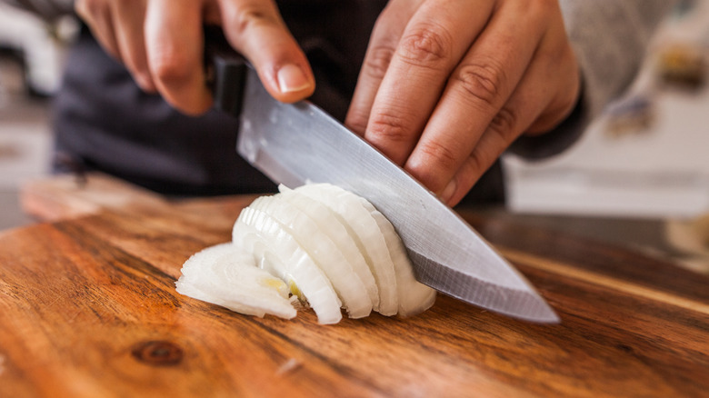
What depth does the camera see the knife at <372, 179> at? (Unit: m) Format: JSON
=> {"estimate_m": 0.284}
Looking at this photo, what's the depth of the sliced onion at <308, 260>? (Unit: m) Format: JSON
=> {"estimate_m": 0.256}
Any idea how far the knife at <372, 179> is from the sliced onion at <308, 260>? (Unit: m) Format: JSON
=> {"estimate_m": 0.050}
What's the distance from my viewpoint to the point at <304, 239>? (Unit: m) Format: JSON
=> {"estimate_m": 0.258}
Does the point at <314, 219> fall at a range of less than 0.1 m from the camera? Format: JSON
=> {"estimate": false}
